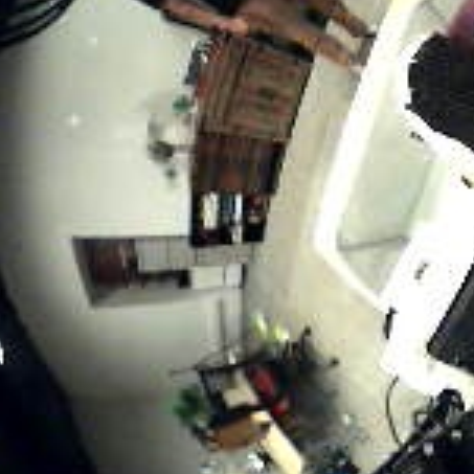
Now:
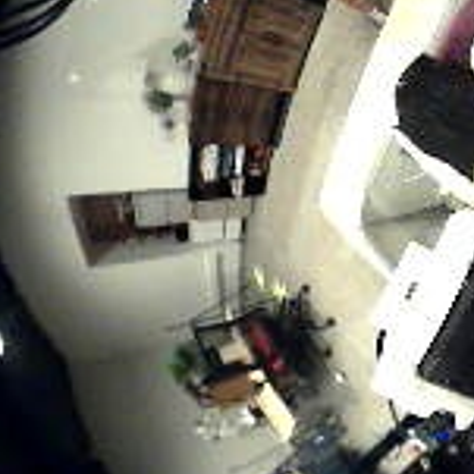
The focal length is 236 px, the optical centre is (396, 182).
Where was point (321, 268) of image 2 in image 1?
[322, 310]
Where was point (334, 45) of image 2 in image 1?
[322, 99]
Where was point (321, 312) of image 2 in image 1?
[324, 353]
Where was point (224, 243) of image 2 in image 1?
[225, 289]
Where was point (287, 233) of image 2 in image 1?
[287, 278]
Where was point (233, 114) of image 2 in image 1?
[233, 164]
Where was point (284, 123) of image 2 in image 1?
[279, 173]
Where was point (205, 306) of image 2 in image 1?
[209, 351]
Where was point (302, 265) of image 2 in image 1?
[304, 308]
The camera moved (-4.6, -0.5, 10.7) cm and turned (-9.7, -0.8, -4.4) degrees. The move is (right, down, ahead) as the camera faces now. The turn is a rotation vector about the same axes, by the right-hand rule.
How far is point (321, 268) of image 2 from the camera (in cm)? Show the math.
Same point in image 1: (322, 310)
Lens distortion: too large to triangulate
Depth ≈ 182.4 cm
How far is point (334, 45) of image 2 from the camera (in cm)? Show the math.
Same point in image 1: (322, 99)
Lens distortion: too large to triangulate
Depth ≈ 162.9 cm
